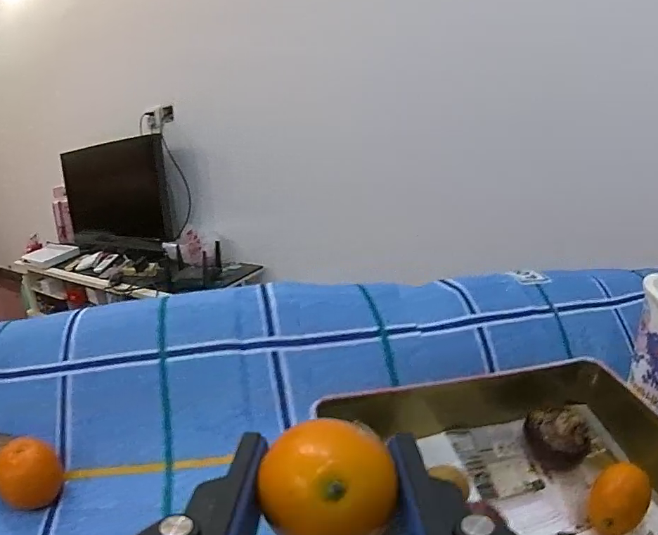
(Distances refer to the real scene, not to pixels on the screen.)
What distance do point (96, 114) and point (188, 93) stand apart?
67.9cm

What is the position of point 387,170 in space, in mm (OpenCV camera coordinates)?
(179, -303, 1306)

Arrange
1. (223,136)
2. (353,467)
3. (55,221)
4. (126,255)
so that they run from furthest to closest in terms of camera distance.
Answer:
(55,221) > (126,255) > (223,136) > (353,467)

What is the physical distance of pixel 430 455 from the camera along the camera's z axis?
0.234m

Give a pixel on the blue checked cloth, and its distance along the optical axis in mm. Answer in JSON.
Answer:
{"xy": [171, 363], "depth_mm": 277}

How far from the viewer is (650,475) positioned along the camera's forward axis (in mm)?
188

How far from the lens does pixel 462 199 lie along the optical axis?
48.06 inches

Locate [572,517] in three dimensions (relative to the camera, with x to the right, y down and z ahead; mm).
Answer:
(136, 131, 179)

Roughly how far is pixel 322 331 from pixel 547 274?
222 mm

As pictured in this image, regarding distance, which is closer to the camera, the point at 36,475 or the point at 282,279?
the point at 36,475

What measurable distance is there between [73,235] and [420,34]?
195.0 cm

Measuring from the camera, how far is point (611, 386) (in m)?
0.234

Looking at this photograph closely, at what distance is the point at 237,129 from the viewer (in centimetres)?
151.4

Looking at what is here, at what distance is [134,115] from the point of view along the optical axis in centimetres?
174.0

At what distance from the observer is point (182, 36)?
1502 millimetres

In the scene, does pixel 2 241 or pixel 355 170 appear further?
pixel 2 241

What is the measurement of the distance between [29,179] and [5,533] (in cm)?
299.3

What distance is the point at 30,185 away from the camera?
239.7 centimetres

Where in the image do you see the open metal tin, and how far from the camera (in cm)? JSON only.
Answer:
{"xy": [480, 390], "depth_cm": 24.4}
